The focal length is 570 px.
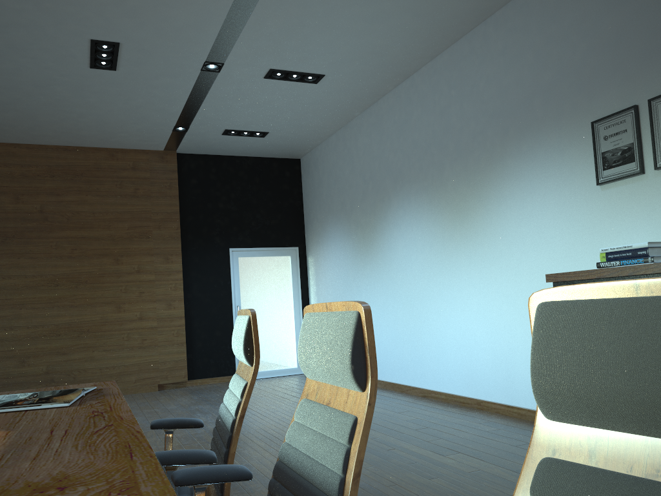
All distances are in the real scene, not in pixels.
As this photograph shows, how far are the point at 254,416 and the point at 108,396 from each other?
151 inches

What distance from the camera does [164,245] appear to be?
8.86 metres

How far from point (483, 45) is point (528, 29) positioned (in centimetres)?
60

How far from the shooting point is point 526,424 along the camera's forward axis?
16.0ft

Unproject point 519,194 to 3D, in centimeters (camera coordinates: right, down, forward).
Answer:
(168, -71, 507)

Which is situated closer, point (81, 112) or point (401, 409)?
point (401, 409)

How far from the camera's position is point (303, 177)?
9.89m

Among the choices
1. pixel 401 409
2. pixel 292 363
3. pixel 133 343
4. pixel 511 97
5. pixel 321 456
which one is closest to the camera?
pixel 321 456

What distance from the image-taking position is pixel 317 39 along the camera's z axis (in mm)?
5569

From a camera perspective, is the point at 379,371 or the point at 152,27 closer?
the point at 152,27

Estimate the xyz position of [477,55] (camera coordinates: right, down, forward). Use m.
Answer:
(1.42, -2.12, 5.53)

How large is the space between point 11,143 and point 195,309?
3.53 meters

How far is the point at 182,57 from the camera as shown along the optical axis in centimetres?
579

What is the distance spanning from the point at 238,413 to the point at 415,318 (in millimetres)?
4914

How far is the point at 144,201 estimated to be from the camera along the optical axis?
8793 mm

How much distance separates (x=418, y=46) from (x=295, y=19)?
4.61 feet

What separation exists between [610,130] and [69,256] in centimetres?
721

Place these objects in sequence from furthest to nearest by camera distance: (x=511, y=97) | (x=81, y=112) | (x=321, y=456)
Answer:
(x=81, y=112), (x=511, y=97), (x=321, y=456)

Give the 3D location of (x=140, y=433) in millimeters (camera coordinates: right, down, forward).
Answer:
(-524, 437, 1578)

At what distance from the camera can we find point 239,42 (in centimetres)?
555

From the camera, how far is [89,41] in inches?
209

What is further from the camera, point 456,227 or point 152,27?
point 456,227

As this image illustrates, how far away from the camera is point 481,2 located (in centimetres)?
507
